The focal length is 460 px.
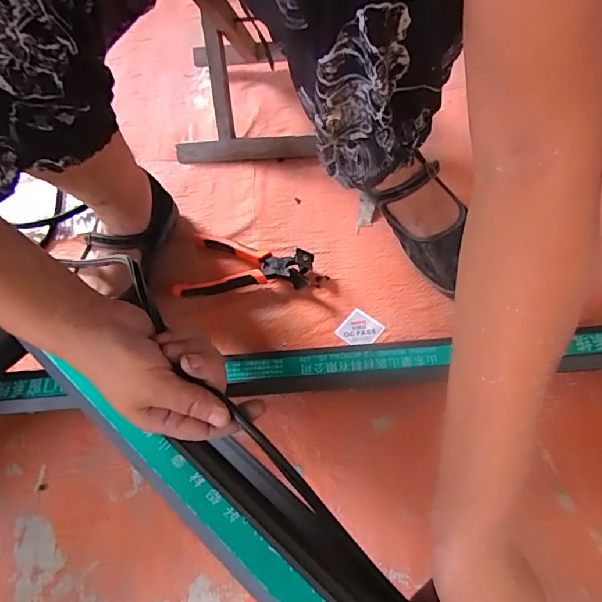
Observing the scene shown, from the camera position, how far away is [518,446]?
25.6 centimetres

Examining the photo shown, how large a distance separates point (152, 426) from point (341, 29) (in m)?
0.273

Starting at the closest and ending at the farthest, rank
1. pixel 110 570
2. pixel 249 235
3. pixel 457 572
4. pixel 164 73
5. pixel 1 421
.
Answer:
1. pixel 457 572
2. pixel 110 570
3. pixel 1 421
4. pixel 249 235
5. pixel 164 73

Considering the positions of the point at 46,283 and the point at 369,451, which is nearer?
the point at 46,283

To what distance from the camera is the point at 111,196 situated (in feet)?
1.575

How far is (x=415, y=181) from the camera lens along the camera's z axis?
0.545 meters

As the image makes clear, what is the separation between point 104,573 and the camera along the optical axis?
0.422 meters

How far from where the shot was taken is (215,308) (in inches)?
21.92

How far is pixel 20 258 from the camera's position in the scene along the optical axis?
0.331m

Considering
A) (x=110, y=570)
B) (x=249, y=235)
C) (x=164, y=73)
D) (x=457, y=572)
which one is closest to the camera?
(x=457, y=572)

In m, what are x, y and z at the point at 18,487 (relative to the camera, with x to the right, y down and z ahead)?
(-0.286, 0.191, 0.475)

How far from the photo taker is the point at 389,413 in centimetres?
46.7

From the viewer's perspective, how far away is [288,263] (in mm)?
561

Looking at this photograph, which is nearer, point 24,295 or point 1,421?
point 24,295

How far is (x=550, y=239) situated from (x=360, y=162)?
6.83 inches

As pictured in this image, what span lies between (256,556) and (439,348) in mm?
246

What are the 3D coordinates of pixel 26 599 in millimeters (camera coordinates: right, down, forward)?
(-249, 273, 418)

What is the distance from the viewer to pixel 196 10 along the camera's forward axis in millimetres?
953

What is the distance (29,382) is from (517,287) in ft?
1.470

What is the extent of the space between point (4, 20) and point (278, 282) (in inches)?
14.64

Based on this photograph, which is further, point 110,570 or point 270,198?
point 270,198

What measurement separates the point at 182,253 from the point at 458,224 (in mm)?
359

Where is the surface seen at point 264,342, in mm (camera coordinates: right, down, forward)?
(-40, 49, 534)
